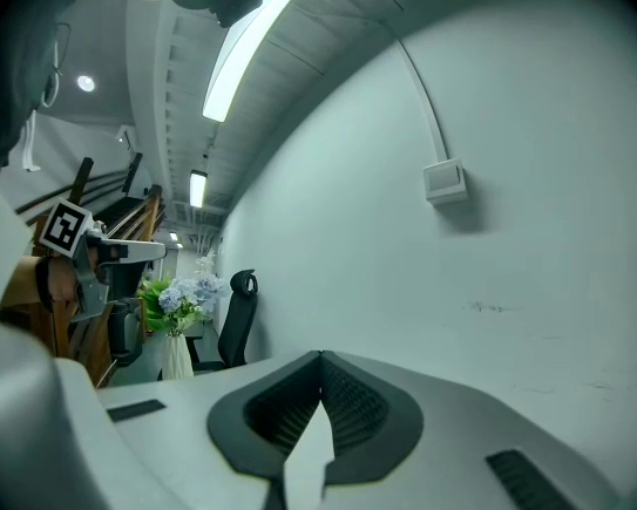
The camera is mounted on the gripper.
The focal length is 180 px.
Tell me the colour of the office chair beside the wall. The office chair is black.
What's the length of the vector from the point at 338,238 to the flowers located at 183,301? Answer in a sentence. The segment joining the point at 338,238 and the flowers located at 183,301 has a length of 0.486 m.
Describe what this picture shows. A wide-angle view from a gripper shows an indoor space with a pale wall, ceiling lights, a vase of flowers, an office chair, and a hand holding a device with a square marker on the left.
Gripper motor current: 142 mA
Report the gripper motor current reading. The gripper motor current is 142 mA.
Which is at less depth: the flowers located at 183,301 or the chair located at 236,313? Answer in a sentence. For the flowers located at 183,301 versus the chair located at 236,313, closer to the camera is the flowers.
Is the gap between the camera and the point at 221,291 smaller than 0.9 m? Yes
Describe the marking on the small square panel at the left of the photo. It has a blocky black and white pattern, like a square fiducial marker.
